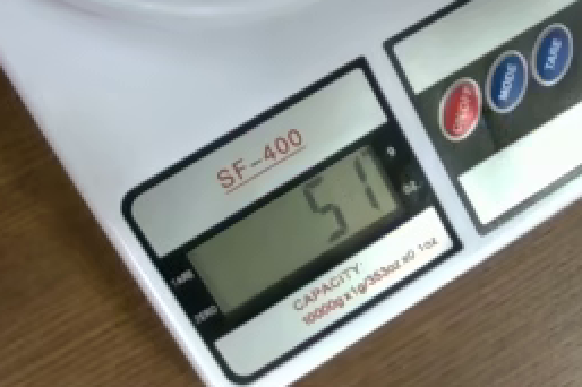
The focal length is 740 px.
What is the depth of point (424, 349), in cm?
20.6
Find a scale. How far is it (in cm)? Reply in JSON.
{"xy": [336, 93], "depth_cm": 17.7}
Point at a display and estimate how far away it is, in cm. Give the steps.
Location: (340, 202)
Edges: (205, 284), (383, 176)
Apparent size = √((383 - 205)² + (284 - 176)²) = 208 px
Real size ≈ 5.1 cm
Depth = focal length × real size / apparent size = 740 × 5.1 / 208 = 18.1 cm
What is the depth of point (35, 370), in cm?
18.7
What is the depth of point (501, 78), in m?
0.19
